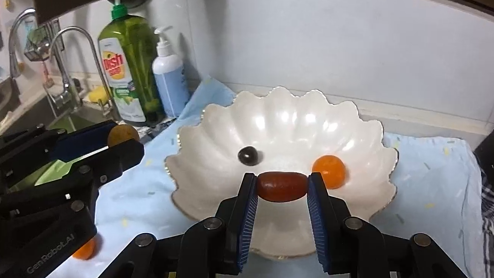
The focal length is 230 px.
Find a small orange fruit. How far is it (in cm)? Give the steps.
Pixel: (332, 169)
Opposite edges: (319, 157), (343, 184)
Size in the image = √((343 − 319)² + (184 − 157)²) = 36 px
Actual size ≈ 4.6 cm
Depth = focal length × actual size / size in the image = 230 × 4.6 / 36 = 29.4 cm
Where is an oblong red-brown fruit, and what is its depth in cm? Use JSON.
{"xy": [273, 186], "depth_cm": 11.6}
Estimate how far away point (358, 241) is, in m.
0.06
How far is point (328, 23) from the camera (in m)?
0.32
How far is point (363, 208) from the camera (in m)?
0.22
